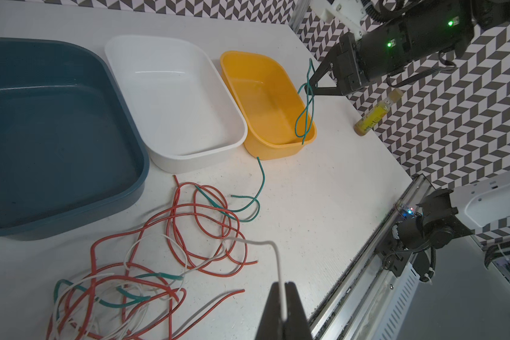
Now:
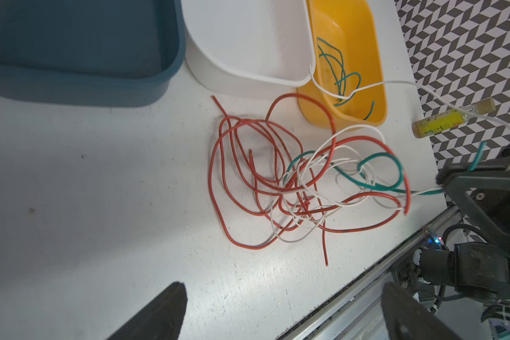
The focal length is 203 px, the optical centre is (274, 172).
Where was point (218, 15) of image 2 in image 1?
[169, 118]
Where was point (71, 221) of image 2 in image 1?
[98, 309]
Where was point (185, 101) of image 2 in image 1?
[160, 189]
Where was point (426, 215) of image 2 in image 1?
[395, 194]
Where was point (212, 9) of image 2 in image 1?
[163, 116]
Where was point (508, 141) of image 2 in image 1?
[431, 110]
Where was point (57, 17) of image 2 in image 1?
[59, 172]
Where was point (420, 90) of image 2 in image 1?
[352, 97]
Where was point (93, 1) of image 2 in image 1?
[80, 151]
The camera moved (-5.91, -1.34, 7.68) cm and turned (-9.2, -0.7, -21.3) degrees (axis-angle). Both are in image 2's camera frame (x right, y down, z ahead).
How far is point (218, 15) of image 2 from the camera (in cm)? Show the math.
Match in image 1: (169, 118)
Lens distortion: small, but non-square pixels can throw off triangulation
Depth ≈ 29.4 cm
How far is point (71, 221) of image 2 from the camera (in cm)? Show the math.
Match in image 1: (98, 309)
Lens distortion: small, but non-square pixels can throw off triangulation
Depth ≈ 17.2 cm
